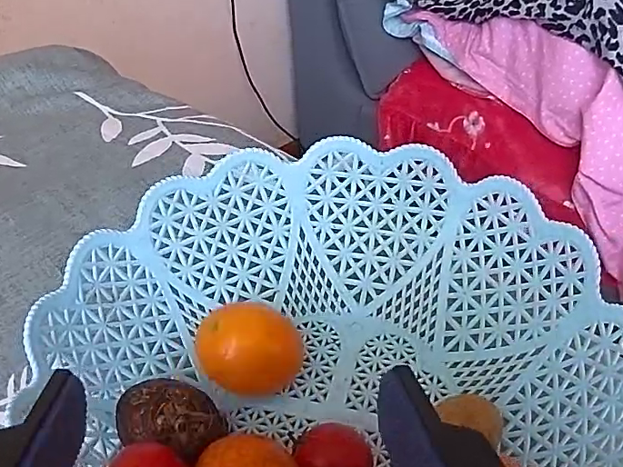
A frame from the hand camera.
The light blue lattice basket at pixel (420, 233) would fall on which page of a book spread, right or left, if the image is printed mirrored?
left
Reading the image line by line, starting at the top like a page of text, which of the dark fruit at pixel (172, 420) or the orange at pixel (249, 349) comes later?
the dark fruit
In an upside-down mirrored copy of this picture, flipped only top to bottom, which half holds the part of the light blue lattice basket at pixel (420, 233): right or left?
right
